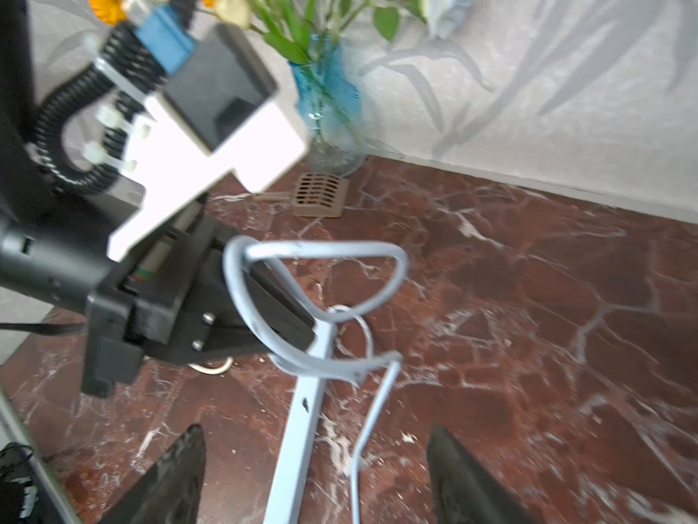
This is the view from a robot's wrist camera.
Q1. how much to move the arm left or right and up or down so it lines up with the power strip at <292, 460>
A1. 3 centimeters left and 25 centimeters down, roughly.

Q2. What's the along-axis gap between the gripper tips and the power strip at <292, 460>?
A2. About 15 centimeters along the axis.

